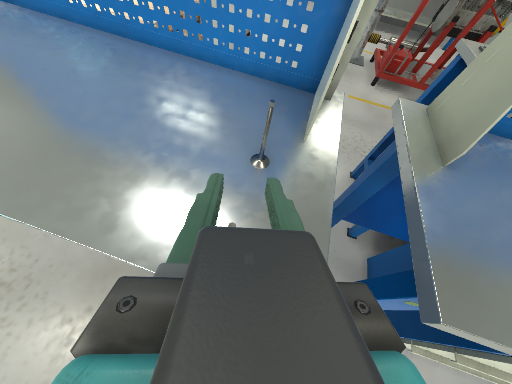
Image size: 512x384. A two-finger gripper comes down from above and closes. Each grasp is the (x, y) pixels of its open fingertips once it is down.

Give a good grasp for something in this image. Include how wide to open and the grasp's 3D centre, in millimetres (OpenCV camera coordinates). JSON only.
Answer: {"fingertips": [[257, 121], [278, 126]], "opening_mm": 27, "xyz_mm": [15, -84, 235]}

